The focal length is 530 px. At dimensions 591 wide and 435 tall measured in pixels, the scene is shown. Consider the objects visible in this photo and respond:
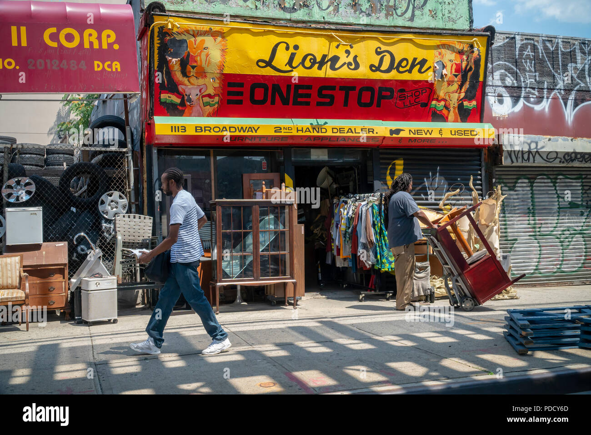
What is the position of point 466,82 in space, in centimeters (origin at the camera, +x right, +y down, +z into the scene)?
(366, -290, 1140)

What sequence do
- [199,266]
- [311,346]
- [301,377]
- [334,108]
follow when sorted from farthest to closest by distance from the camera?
1. [334,108]
2. [199,266]
3. [311,346]
4. [301,377]

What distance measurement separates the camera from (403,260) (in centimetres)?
841

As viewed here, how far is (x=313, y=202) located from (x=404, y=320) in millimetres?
5119

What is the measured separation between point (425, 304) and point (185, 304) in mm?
4096

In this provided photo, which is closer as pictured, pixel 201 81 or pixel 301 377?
pixel 301 377

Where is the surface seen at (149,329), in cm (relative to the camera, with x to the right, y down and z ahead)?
(-157, 120, 572)

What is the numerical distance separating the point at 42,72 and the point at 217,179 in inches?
139

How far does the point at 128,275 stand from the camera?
9.60 meters

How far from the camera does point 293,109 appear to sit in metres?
10.4

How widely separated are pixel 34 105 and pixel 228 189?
747 inches

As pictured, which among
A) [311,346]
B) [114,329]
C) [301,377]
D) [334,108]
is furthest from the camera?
[334,108]

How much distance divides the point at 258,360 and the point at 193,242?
55.6 inches

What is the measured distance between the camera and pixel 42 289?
8062 millimetres

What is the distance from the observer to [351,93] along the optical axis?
34.9 feet

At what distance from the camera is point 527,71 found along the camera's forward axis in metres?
12.4

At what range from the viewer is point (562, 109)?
12.7 meters

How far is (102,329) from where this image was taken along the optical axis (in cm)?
747

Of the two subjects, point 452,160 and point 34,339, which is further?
point 452,160

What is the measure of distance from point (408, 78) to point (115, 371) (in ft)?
27.1

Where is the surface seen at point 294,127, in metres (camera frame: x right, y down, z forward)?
(-0.02, -1.67, 9.90)

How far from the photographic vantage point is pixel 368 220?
9.37 metres

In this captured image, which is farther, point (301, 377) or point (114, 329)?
point (114, 329)
